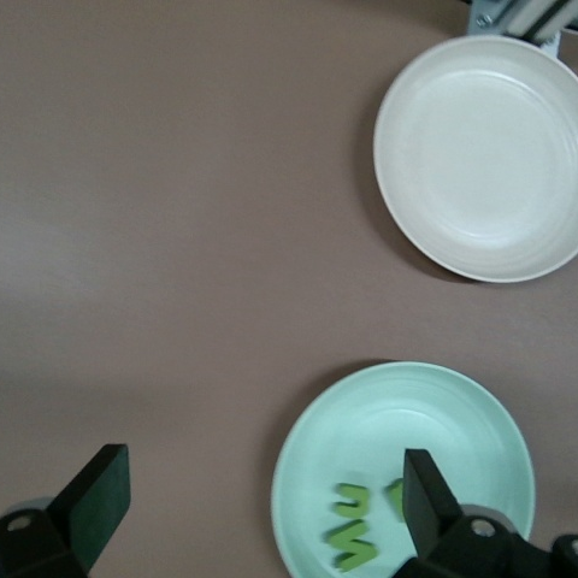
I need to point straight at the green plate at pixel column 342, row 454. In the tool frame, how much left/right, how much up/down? right 45 mm and down 76 mm
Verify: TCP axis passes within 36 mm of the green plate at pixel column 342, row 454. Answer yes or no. no
